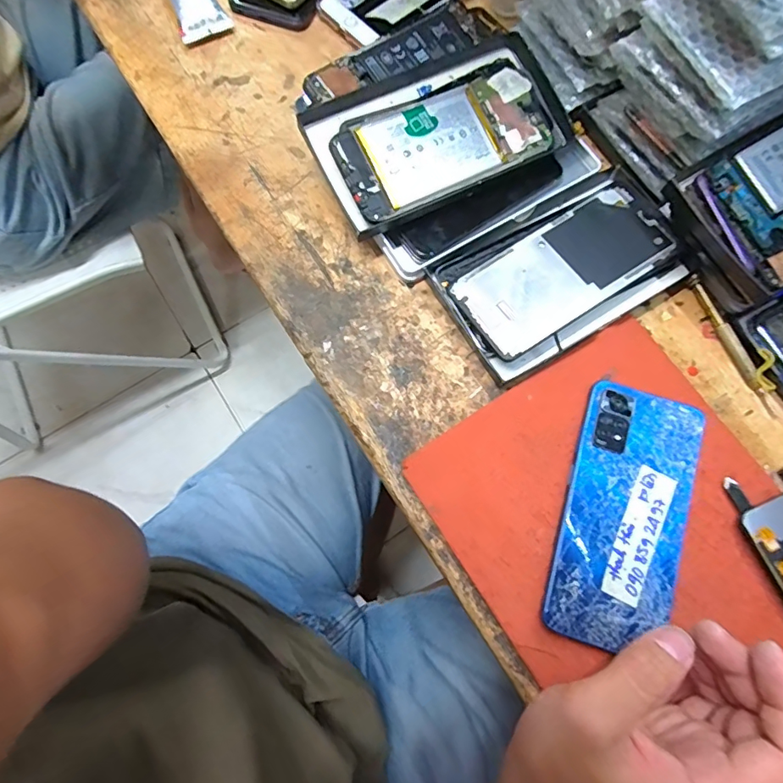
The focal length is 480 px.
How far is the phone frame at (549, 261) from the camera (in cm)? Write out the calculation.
Edge pixels: (473, 325), (655, 209)
True size across the view ≈ 15.7 cm
Apparent size = √((655 - 473)² + (325 - 209)²) = 216 px
Distance = focal length × true size / apparent size = 480 × 15.7 / 216 = 34.9 cm
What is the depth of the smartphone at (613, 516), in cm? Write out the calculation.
Edge pixels: (656, 395), (600, 650)
True size across the view ≈ 16.6 cm
Apparent size = √((656 - 600)² + (650 - 395)²) = 261 px
Distance = focal length × true size / apparent size = 480 × 16.6 / 261 = 30.5 cm
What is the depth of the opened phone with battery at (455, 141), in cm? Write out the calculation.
Edge pixels: (343, 181), (538, 101)
True size across the view ≈ 15.4 cm
Apparent size = √((538 - 343)² + (181 - 101)²) = 211 px
Distance = focal length × true size / apparent size = 480 × 15.4 / 211 = 35.0 cm
